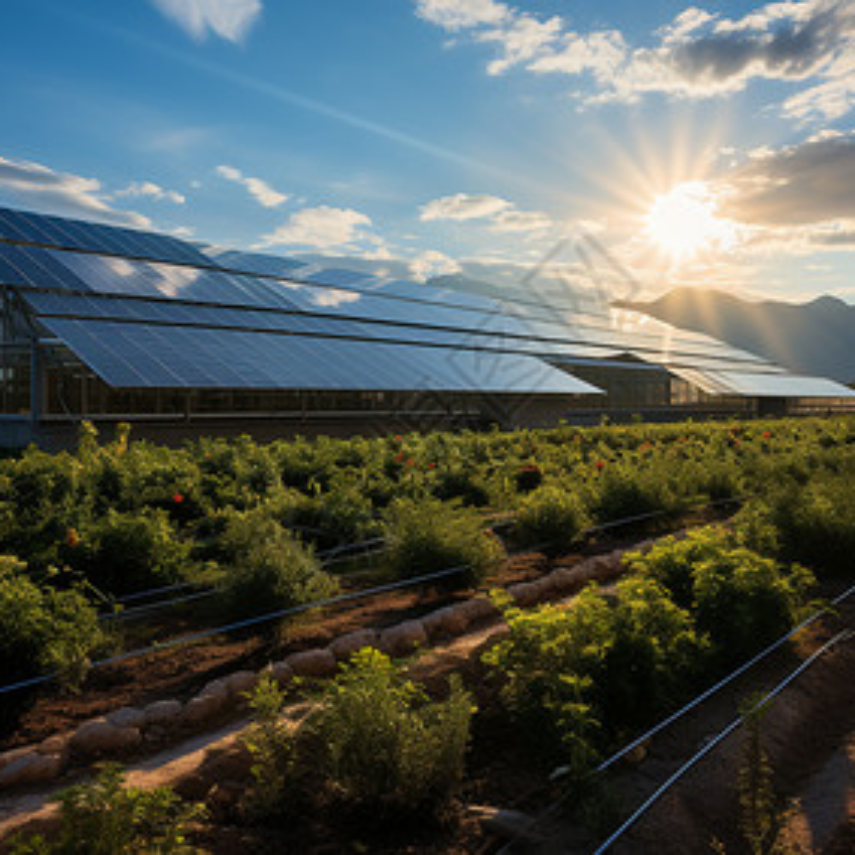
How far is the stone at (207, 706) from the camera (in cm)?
607.0
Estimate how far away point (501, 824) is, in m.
4.41
